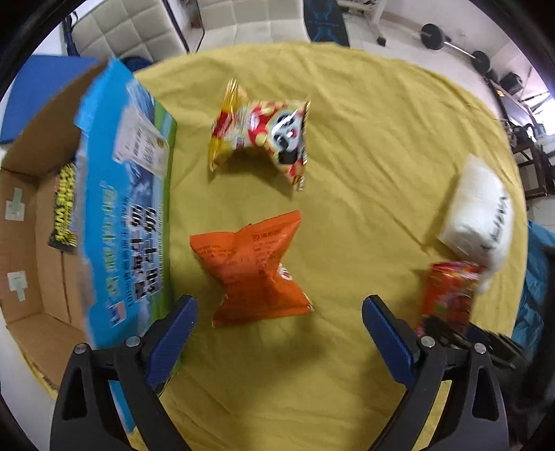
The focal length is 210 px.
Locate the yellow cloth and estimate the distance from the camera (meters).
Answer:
(364, 138), 0.157 meters

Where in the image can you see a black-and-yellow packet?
(64, 204)

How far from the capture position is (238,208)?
0.173 m

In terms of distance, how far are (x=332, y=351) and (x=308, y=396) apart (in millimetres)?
53

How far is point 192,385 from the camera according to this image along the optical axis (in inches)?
6.35

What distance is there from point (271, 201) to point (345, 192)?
60mm

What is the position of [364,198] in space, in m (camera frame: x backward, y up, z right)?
(-0.155, 0.031, 0.067)

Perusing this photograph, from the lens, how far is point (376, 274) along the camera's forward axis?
15.2 cm

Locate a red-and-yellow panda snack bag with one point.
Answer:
[263, 135]

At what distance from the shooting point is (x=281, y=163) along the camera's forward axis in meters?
0.158

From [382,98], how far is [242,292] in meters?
0.221

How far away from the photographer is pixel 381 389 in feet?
0.501

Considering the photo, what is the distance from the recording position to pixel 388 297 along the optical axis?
0.152 meters

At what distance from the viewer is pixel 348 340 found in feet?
0.505

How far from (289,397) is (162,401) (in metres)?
0.140

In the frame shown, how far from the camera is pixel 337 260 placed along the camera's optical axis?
159mm

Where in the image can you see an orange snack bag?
(253, 267)

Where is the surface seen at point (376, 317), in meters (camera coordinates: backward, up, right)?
(-0.096, -0.041, 0.050)
